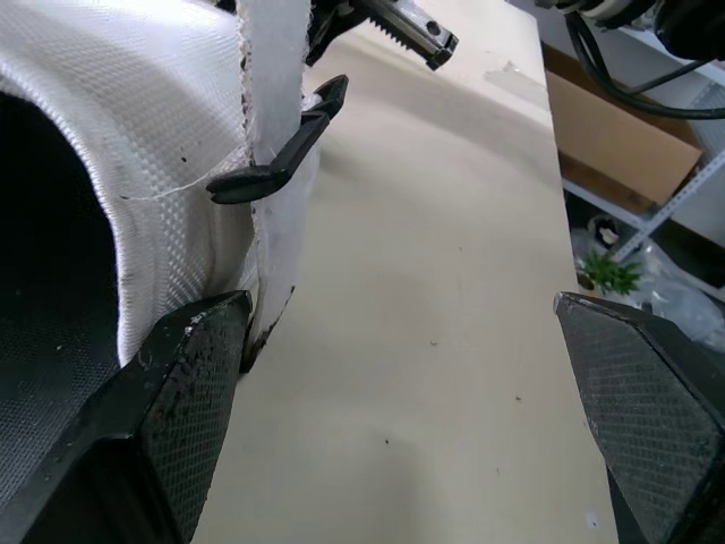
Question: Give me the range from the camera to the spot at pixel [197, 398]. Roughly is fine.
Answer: ~7 centimetres.

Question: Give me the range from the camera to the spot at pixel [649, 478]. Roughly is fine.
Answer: ~7 centimetres.

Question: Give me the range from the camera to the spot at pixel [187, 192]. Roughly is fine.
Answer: ~7 centimetres.

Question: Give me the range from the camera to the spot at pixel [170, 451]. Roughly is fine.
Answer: ~6 centimetres.

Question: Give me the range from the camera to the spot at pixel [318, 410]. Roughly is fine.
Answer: ~12 centimetres.

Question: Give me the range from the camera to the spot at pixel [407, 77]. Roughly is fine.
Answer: ~29 centimetres.

